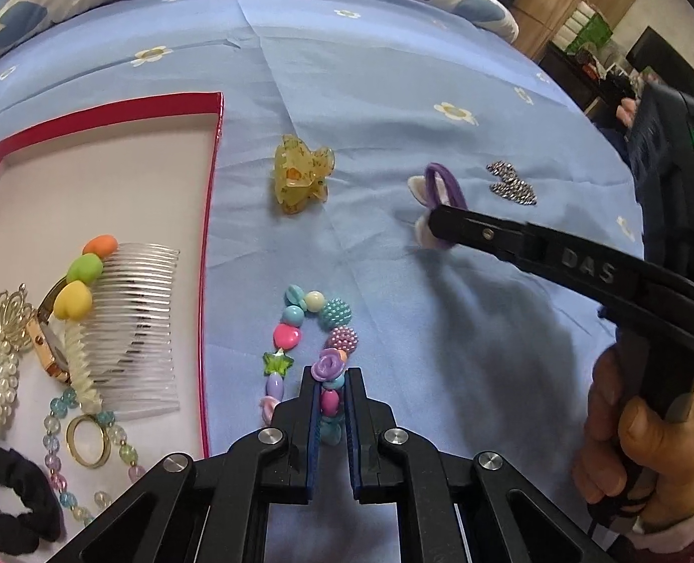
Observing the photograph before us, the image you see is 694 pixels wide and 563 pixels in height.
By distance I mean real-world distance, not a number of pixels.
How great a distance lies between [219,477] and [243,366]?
65 millimetres

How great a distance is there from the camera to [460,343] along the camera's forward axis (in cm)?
16.0

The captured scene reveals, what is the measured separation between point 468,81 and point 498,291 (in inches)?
13.92

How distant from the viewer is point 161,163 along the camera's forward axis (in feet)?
0.525

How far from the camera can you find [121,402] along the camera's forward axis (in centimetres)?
9.9

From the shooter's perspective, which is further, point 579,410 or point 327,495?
point 579,410

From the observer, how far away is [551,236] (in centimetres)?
9.1

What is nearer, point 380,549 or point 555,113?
point 380,549

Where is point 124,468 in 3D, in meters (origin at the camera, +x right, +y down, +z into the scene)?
(-0.092, 0.077, 0.086)

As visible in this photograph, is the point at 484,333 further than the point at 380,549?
Yes

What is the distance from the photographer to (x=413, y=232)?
0.618ft

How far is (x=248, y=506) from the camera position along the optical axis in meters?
0.050

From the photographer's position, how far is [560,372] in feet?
0.552

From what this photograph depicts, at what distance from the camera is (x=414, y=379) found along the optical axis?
0.143 metres

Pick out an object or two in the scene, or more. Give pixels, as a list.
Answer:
- colourful bead bracelet [309,339]
- clear comb [140,329]
- red-rimmed box [203,207]

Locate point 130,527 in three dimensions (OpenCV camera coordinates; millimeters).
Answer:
(-48, 55, 39)

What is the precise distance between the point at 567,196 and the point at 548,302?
189 millimetres

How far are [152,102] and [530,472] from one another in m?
0.338
